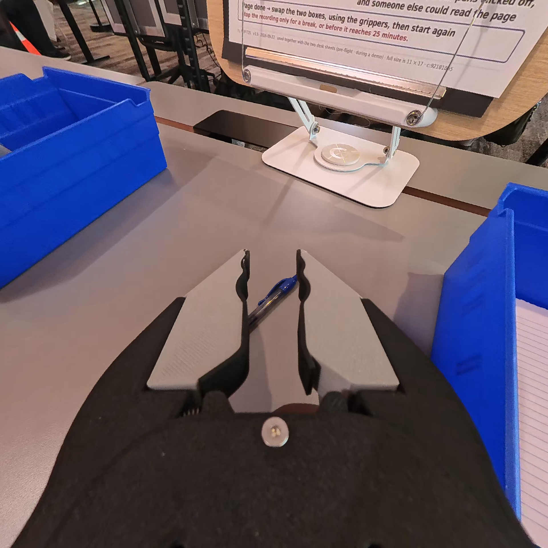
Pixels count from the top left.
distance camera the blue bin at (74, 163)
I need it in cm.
25.3 centimetres
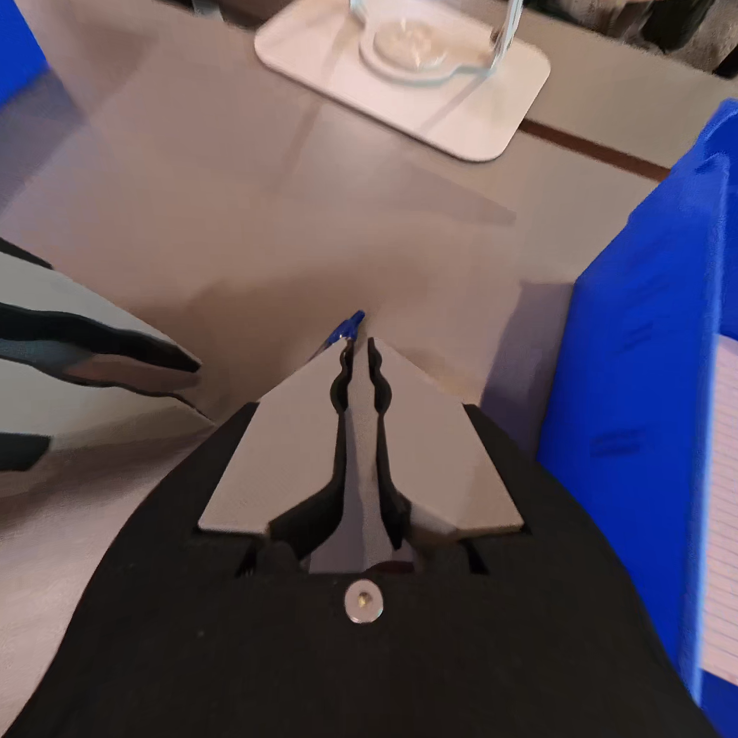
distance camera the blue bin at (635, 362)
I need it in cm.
13.0 centimetres
